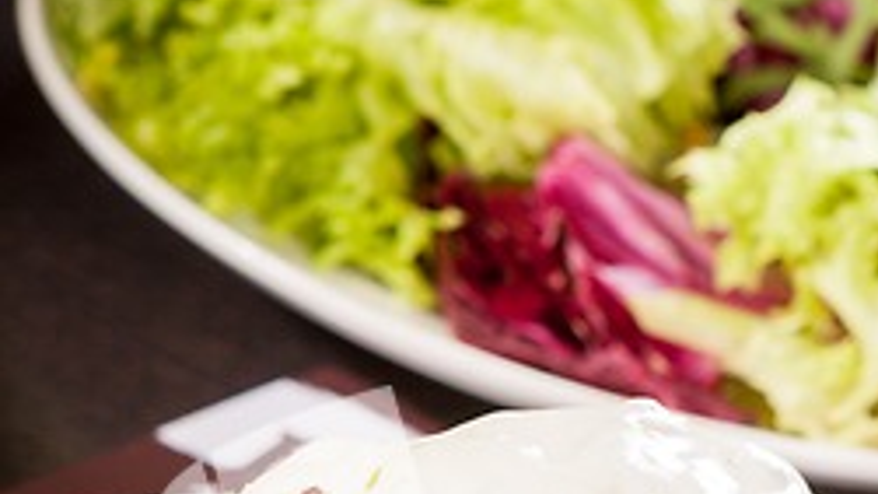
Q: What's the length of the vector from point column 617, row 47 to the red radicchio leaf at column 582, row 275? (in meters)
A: 0.068 m
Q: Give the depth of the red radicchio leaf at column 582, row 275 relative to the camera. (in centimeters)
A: 75.8 cm
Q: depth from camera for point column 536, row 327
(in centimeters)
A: 75.6 cm
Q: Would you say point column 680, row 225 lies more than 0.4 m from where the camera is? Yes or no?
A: yes
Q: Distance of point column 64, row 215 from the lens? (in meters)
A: 0.738 m
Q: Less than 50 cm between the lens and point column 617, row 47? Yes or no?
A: no
